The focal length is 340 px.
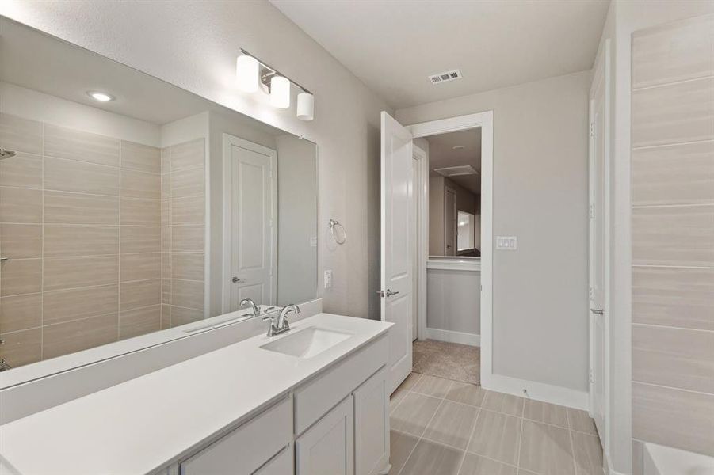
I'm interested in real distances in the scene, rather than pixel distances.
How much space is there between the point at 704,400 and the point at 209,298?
85.9 inches

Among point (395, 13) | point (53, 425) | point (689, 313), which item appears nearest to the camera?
point (53, 425)

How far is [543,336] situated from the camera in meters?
2.70

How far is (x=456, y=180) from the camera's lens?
6.98 m

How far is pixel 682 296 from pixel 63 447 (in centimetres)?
224

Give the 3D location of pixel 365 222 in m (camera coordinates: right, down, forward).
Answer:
(0.07, -0.13, 2.82)

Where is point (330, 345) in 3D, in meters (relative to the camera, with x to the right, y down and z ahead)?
(-0.13, 0.56, 1.77)

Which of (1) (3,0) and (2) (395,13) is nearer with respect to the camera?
(1) (3,0)

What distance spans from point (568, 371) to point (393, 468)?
159 centimetres

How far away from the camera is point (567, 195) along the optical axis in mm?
2615

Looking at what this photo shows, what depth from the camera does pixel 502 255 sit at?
2.84 metres

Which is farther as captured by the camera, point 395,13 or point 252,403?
point 395,13

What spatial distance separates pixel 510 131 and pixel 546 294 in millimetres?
1338

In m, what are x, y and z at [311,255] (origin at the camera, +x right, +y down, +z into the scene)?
(-0.28, 0.11, 2.13)

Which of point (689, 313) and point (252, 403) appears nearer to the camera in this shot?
point (252, 403)

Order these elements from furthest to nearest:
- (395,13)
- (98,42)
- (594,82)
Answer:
(594,82), (395,13), (98,42)

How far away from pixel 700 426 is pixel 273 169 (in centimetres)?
230

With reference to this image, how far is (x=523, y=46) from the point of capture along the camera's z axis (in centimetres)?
226

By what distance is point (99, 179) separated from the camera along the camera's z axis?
1120mm

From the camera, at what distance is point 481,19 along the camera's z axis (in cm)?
198

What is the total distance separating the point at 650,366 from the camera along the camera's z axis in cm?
157

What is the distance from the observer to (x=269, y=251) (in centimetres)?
182

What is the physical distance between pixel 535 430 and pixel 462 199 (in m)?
5.85
